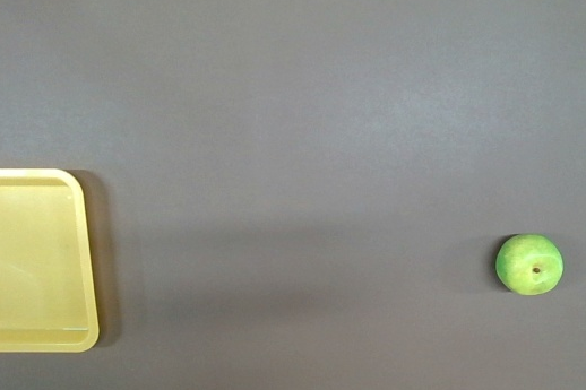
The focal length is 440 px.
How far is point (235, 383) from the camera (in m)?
0.668
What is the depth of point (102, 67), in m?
0.582
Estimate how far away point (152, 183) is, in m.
0.611
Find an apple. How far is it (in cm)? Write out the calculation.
Location: (530, 262)
Edge pixels: (529, 234), (529, 295)
Span in the image = 295 - 234 = 61 px
Actual span: about 8.0 cm
Distance from the camera = focal length * actual span / span in the image = 440 * 8.0 / 61 = 57.7 cm
